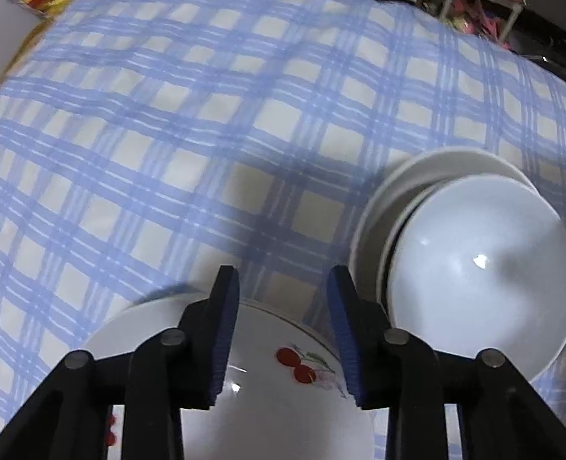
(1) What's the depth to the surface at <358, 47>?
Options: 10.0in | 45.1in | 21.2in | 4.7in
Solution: 10.0in
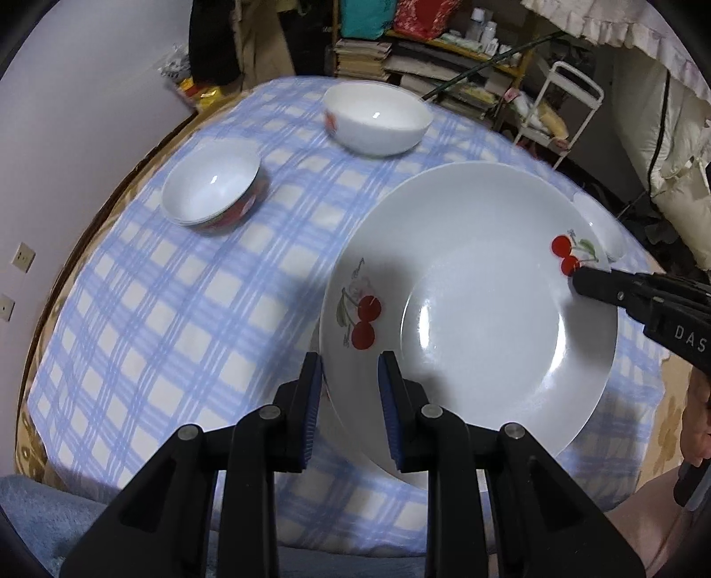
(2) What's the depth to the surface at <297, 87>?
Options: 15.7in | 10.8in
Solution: 15.7in
